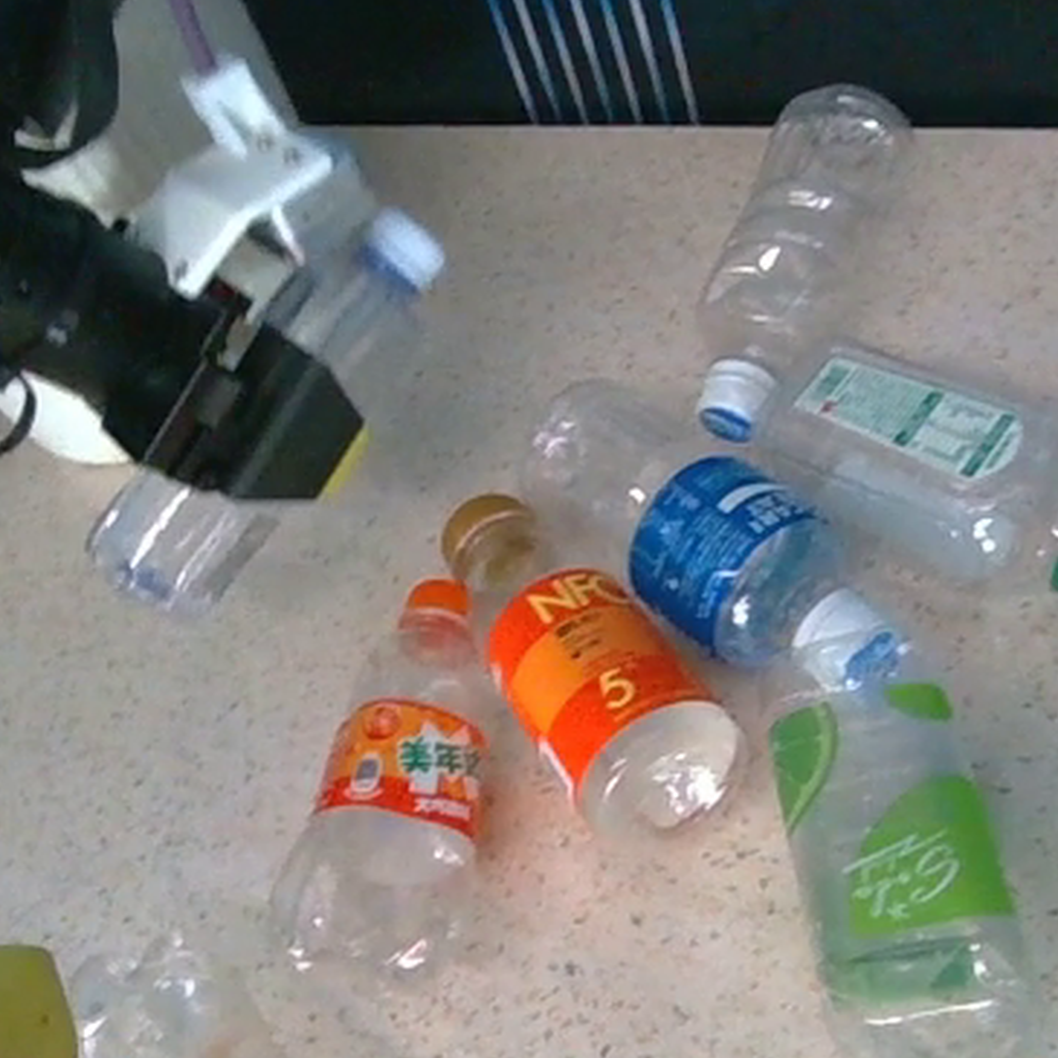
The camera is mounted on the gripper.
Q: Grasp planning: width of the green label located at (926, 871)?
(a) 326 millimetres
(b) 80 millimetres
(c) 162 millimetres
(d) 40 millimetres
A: d
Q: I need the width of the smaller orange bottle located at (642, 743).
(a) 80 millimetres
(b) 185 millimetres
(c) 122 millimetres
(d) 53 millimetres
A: d
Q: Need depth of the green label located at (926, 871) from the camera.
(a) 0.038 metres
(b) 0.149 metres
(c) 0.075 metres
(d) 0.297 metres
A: d
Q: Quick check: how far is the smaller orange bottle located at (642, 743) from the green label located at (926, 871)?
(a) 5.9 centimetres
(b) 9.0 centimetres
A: b
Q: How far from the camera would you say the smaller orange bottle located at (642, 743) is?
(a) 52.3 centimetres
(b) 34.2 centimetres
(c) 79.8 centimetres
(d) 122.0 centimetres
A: b
